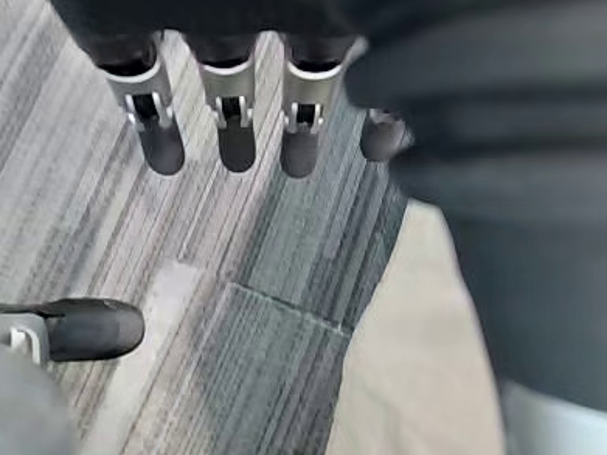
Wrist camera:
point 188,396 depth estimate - 0.511 metres.
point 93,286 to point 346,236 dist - 0.293 metres.
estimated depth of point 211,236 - 0.529 metres.
